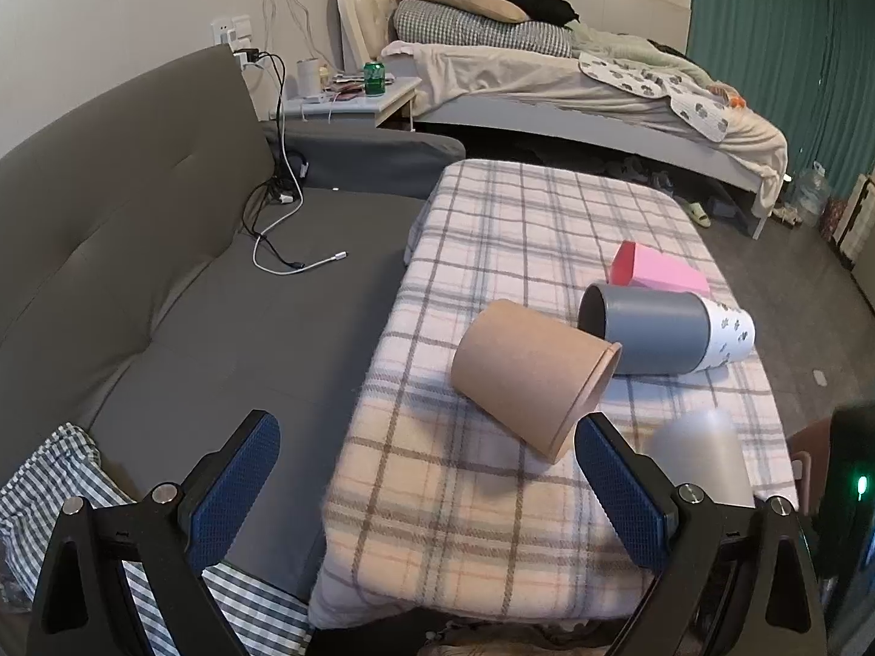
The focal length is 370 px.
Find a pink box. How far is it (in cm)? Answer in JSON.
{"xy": [640, 265], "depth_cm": 29.2}
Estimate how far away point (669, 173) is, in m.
1.547
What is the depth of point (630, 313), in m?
0.243
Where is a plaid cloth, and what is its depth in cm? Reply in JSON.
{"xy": [444, 515], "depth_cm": 21.2}
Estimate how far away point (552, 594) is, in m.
0.169
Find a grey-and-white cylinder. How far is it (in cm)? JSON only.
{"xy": [663, 331], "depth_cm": 23.8}
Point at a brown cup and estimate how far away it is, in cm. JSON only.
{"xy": [532, 370], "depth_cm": 20.4}
